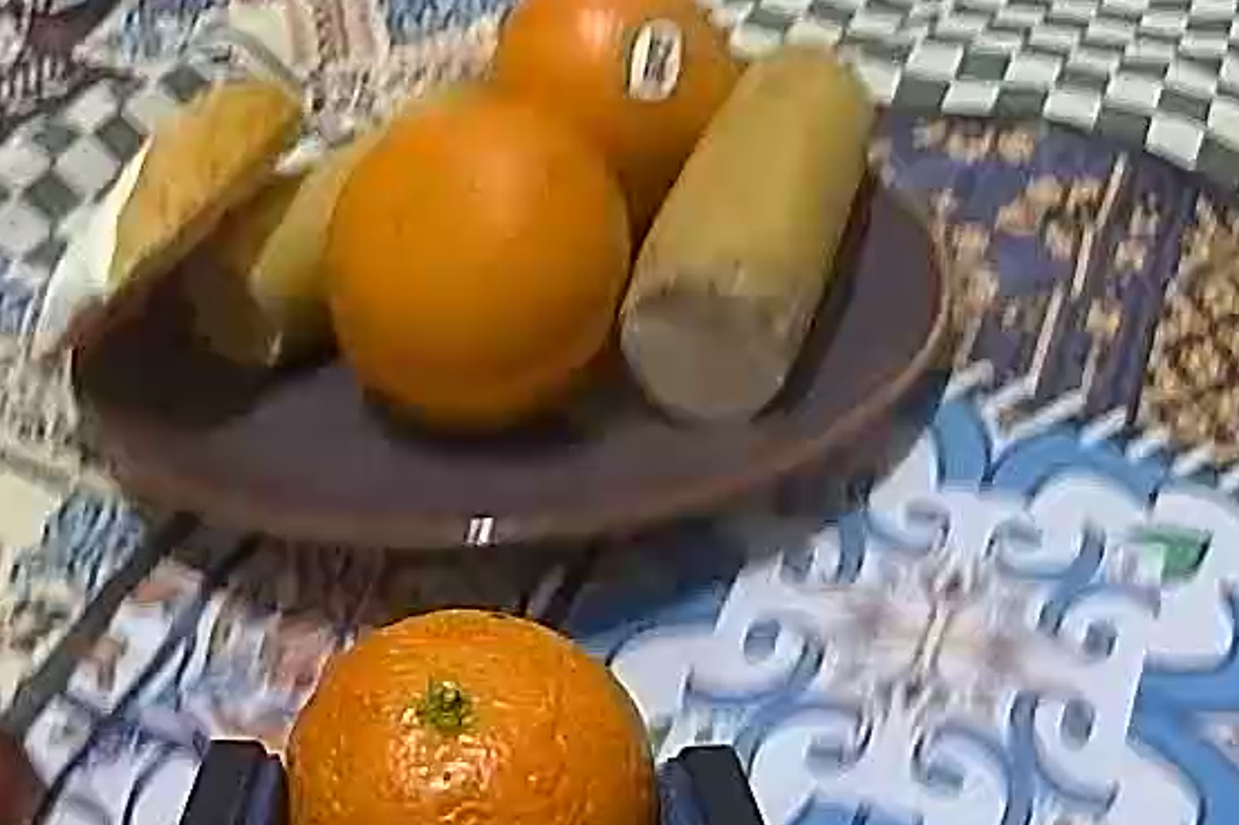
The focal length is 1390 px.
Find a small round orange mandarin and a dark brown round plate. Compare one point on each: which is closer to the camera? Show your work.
Small round orange mandarin: pixel (471, 792), depth ~ 10.9 cm
Dark brown round plate: pixel (859, 406), depth ~ 24.5 cm
Comparison: 10.9 < 24.5
Answer: small round orange mandarin
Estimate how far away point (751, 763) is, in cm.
21.8
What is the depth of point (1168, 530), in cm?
23.8
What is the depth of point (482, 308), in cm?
25.6
